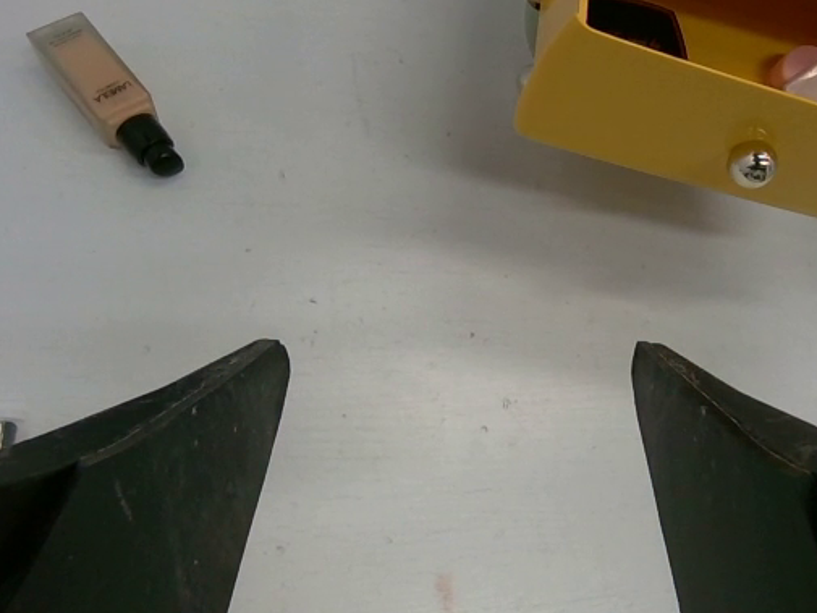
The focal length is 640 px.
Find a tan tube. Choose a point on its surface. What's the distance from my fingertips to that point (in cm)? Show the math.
Where the fingertips would meet: pixel (456, 356), depth ≈ 14.9 cm
Tan tube: pixel (91, 71), depth ≈ 33.9 cm
Ahead = object depth − fingertip depth = 33.9 − 14.9 = 19.0 cm
Right of the fingertips ≈ -20.4 cm
Down from the fingertips ≈ -13.2 cm
Straight-line distance = √(ahead² + right² + down²) = √(19.0² + (-20.4)² + (-13.2)²) = 30.8 cm
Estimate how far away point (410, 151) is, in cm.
41.2
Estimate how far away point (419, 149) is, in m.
0.414
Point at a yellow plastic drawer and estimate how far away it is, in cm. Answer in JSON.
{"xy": [609, 99], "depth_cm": 28.6}
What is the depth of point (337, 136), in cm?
40.1
